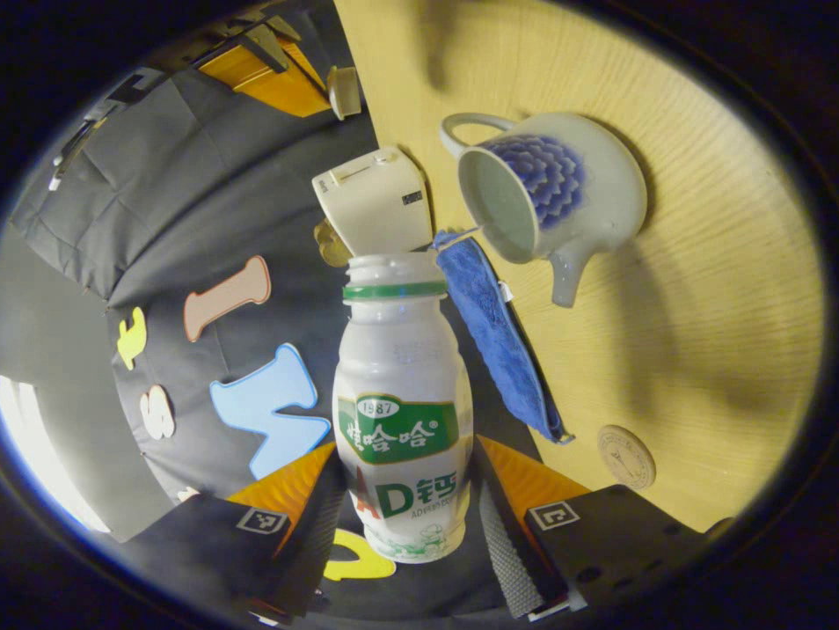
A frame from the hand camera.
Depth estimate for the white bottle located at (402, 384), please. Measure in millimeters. ~94 millimeters.
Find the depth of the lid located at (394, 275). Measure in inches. ~3.8 inches.
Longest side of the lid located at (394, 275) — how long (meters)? ~0.034 meters.
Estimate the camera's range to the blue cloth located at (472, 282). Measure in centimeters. ~38.1 centimeters.
